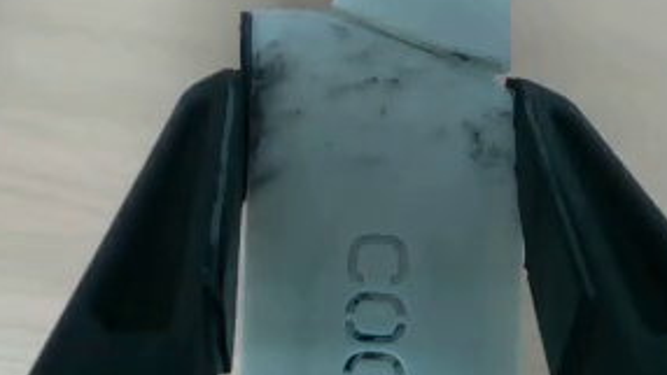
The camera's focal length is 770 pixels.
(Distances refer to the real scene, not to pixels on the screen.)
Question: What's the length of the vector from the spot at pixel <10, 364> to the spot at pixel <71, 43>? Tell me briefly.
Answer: Best guess: 13.4 centimeters.

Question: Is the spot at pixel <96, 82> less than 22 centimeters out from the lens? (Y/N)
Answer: N.

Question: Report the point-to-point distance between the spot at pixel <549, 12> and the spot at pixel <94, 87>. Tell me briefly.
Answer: roughly 19.4 centimeters

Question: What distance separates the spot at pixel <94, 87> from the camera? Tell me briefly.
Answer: 31.3 centimeters, roughly.

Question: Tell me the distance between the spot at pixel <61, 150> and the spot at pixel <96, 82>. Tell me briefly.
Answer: approx 3.2 centimeters

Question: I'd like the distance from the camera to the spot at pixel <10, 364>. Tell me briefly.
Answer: Looks like 27.6 centimeters.

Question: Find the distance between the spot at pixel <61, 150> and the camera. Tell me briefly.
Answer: It's about 30.4 centimeters away.

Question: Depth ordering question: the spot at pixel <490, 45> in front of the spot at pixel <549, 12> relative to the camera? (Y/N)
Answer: Y.

